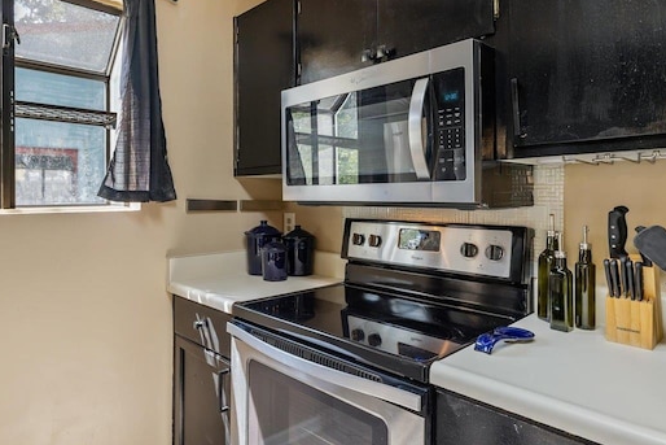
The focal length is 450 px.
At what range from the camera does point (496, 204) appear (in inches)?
52.9

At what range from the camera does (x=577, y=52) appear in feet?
3.59

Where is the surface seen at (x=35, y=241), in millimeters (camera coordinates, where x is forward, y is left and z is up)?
(1642, 1101, -71)

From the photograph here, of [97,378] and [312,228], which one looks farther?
[312,228]

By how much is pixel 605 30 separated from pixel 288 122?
1.06 m

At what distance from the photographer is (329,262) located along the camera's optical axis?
2.17 m

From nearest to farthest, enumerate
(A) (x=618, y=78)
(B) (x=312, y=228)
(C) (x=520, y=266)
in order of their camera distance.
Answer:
(A) (x=618, y=78)
(C) (x=520, y=266)
(B) (x=312, y=228)

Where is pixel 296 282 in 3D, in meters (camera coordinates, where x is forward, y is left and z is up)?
(2.02, 0.17, -0.26)

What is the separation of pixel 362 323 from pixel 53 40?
5.48ft

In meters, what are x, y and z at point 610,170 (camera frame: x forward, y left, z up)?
(1.37, -0.83, 0.16)

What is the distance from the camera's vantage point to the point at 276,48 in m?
1.89

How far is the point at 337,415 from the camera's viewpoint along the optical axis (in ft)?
4.17

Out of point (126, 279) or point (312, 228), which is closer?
point (126, 279)

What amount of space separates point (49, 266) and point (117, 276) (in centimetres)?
25

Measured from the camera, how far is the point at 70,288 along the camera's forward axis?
173 centimetres

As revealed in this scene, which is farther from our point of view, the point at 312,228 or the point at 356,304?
the point at 312,228

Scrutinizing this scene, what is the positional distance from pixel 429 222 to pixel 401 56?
0.63 metres

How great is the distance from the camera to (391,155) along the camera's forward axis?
1.40 m

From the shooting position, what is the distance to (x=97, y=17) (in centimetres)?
191

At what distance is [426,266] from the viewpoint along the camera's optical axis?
170 cm

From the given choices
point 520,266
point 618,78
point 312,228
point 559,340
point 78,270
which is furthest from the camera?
point 312,228

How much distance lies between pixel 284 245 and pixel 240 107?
2.28 ft

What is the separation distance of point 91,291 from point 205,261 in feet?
1.62
